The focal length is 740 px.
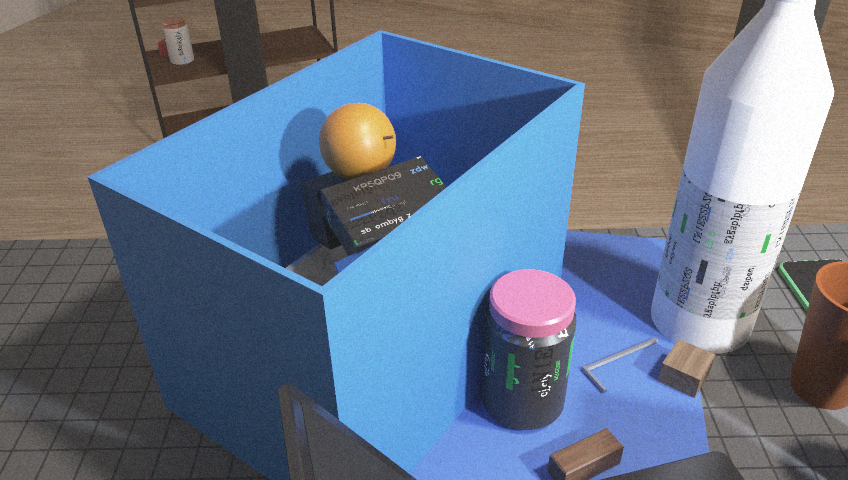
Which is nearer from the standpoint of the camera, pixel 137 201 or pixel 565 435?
pixel 137 201

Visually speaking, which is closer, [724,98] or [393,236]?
[393,236]

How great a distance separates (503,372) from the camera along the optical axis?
54.1 centimetres

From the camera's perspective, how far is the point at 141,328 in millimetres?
544

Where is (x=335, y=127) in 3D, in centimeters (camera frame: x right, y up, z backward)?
(-6.6, 8.4, -55.2)

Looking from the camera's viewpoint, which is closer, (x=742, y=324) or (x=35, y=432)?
(x=35, y=432)

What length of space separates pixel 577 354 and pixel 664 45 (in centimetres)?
267.2

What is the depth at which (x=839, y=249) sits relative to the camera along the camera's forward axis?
0.76 meters

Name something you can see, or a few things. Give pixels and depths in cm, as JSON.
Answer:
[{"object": "hex key", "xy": [611, 359], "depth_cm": 63.0}]

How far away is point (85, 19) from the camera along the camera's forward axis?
11.013 ft

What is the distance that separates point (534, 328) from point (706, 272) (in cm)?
17.7

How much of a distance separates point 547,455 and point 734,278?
0.20m

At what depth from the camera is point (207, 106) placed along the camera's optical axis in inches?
103.65

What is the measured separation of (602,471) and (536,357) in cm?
10.3

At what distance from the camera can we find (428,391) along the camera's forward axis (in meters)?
0.52

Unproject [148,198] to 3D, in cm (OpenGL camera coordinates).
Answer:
(-19.0, 2.9, -50.8)

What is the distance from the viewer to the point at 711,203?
561 mm

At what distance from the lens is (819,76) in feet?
1.65
